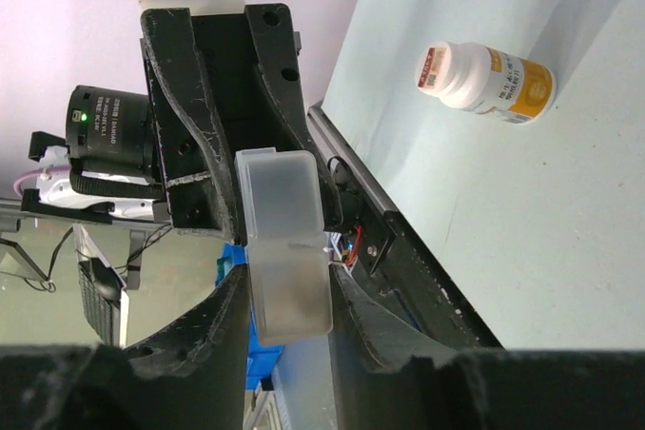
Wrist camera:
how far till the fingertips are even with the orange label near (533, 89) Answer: 19.9cm along the approach axis.
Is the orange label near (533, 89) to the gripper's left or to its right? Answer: It's right for the orange label near (533, 89).
